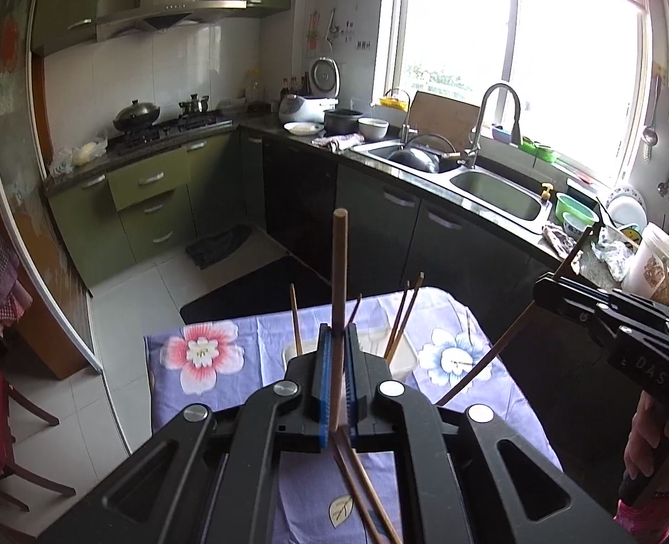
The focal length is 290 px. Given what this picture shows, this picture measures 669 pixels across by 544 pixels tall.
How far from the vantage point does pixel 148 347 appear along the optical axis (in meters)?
0.470

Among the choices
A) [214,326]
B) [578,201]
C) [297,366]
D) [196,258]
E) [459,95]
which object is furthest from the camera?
[196,258]

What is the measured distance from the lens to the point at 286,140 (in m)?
1.289

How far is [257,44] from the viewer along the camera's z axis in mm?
1736

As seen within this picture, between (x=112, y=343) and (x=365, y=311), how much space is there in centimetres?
146.9

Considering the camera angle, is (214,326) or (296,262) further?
(296,262)

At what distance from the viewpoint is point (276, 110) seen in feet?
6.069

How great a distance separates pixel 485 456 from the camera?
5.1 cm

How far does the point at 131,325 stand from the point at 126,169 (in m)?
0.860

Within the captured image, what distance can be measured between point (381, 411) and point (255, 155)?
5.701 ft

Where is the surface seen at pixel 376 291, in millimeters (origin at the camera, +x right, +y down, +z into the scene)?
(192, 90, 1304)

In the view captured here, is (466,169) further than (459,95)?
No

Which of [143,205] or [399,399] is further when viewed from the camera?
[143,205]

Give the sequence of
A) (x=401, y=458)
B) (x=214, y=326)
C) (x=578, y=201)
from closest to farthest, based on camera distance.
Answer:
(x=401, y=458)
(x=214, y=326)
(x=578, y=201)

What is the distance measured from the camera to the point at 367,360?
0.099m

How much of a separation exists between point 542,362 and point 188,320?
1.635 meters

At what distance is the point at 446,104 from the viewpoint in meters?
1.175

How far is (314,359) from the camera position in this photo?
10.0 cm

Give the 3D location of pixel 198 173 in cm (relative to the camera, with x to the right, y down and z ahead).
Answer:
(-84.2, -60.1, 154.7)

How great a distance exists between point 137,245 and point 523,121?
2285 mm

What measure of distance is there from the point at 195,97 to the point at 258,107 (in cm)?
60.7

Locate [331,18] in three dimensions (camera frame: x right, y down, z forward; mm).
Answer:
(-24, -1633, 1311)

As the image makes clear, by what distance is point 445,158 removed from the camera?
3.639 feet
